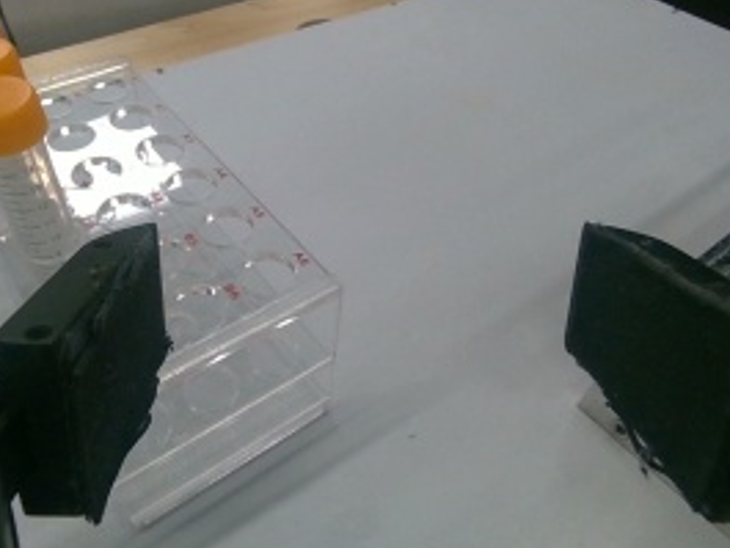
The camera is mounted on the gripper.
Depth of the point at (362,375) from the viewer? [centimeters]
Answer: Looks like 23.9 centimeters.
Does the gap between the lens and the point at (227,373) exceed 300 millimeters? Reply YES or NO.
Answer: NO.
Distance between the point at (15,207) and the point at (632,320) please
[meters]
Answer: Roughly 0.151 meters in a straight line.
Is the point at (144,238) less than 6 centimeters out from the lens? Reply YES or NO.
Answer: NO.
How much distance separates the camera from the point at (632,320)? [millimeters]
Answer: It's about 90 millimeters away.
